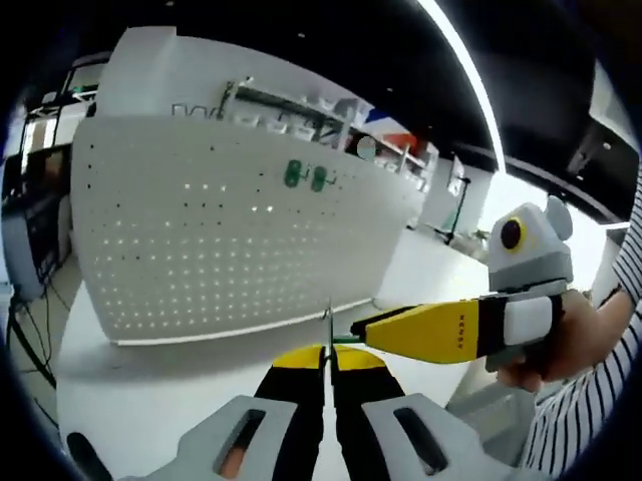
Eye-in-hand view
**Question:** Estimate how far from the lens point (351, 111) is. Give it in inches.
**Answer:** about 96.2 inches

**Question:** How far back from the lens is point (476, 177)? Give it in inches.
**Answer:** about 166.5 inches

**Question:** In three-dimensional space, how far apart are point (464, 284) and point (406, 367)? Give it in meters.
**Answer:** about 0.818 meters

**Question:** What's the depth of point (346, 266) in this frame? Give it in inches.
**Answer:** about 19.3 inches

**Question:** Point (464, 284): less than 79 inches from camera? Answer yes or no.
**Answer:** yes

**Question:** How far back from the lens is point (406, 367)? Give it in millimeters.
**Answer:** about 393 millimeters

